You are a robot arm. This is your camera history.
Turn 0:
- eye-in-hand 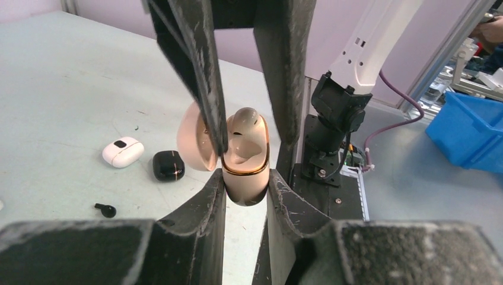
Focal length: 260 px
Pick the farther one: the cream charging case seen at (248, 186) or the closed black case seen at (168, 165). the closed black case
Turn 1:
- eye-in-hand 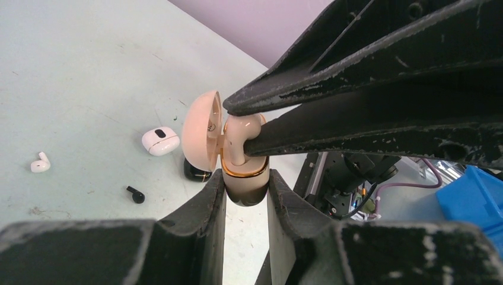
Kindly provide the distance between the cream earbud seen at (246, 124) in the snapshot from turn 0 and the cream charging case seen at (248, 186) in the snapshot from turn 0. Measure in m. about 0.031 metres
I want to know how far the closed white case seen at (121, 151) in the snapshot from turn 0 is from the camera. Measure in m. about 0.366 metres
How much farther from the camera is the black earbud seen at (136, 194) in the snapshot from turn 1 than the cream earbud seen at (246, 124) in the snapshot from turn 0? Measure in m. 0.211 metres
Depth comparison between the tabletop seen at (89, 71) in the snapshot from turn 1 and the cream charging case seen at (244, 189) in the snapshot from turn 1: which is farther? the tabletop
